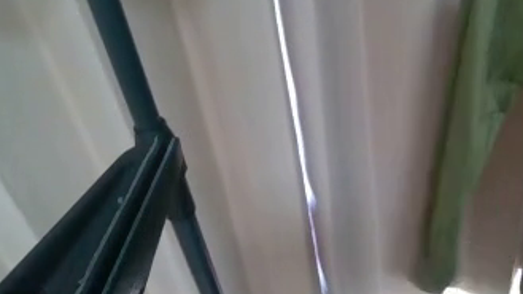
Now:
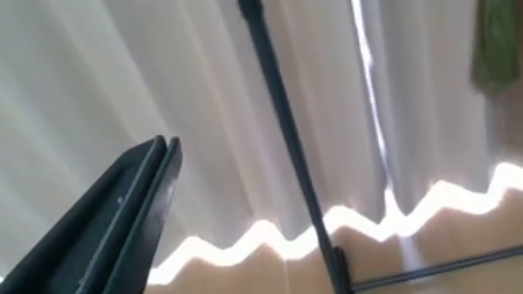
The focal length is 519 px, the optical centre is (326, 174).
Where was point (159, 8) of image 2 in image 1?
[56, 154]
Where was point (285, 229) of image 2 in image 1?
out of view
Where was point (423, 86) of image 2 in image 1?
[371, 223]
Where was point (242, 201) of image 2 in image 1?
out of view
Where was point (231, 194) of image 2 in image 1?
out of view
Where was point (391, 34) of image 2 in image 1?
[338, 173]
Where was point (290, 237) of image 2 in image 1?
out of view
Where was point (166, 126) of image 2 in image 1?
hidden
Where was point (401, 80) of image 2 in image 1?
[346, 217]
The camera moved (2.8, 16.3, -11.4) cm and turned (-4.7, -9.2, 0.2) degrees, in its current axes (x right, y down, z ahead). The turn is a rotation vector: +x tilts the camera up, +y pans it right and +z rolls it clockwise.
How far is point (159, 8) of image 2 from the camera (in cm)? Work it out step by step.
In image 1: (56, 154)
Lens distortion: small
With the camera's turn undone = (56, 154) rotated by (4.7, 9.2, -0.2) degrees = (153, 115)
Parallax in y = 115 - 8 = 107 px
Pixels from centre = 115 - 174 = -59 px
Depth = (focal length · move down - pixels from centre · move ahead) / parallax = (519 · 16.3 - (-59) · (-11.4)) / 107 = (8459.7 - 672.6) / 107 = 7787.1 / 107 = 72.8 cm
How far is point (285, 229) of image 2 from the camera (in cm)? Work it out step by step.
In image 1: out of view, so can't triangulate
Estimated depth ≈ 112.4 cm
